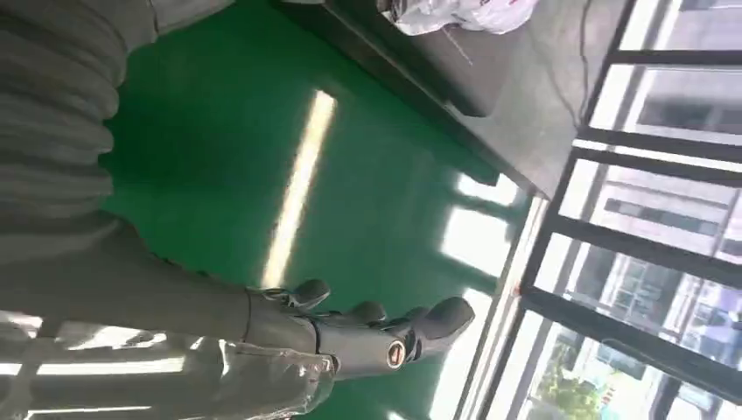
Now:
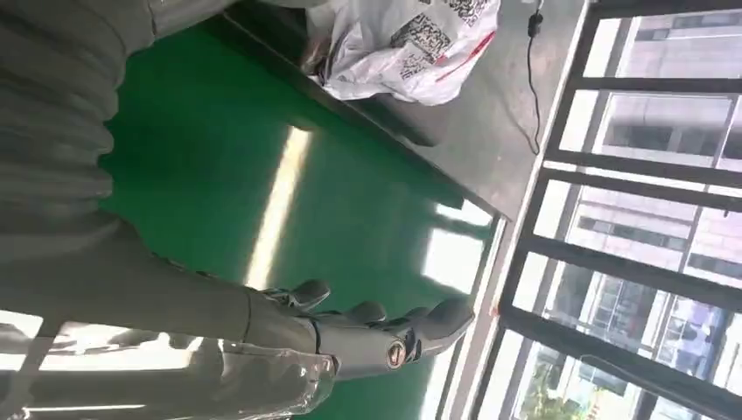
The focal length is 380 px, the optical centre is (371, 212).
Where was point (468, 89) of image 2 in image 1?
[517, 56]
